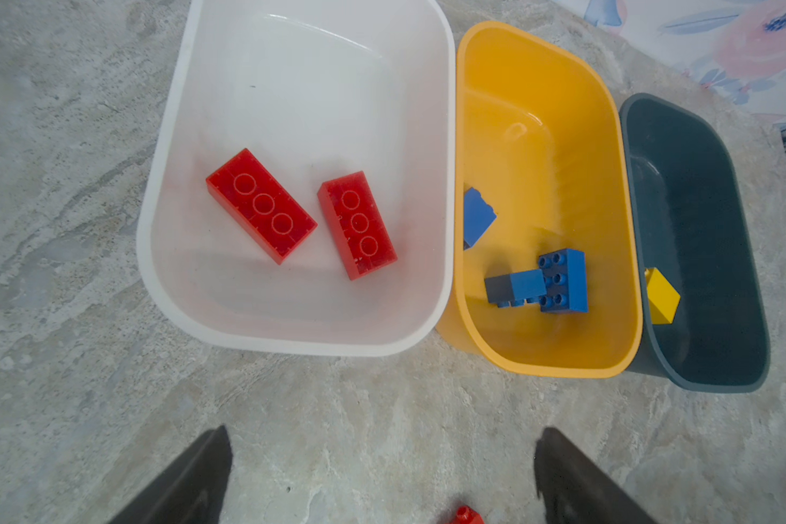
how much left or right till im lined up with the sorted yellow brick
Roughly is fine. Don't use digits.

twenty-six centimetres right

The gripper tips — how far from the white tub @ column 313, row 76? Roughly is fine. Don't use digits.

twenty-six centimetres

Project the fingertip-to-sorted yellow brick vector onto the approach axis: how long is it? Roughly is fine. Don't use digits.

twenty-one centimetres

